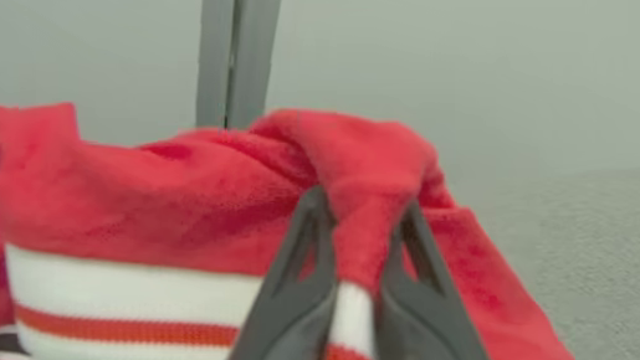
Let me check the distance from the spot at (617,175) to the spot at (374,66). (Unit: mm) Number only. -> 289
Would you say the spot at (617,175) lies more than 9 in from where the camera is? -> yes
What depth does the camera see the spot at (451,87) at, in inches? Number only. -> 29.8
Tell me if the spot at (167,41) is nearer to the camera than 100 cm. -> yes
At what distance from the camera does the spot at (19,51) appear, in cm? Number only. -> 53.4
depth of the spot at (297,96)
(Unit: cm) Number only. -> 67.3
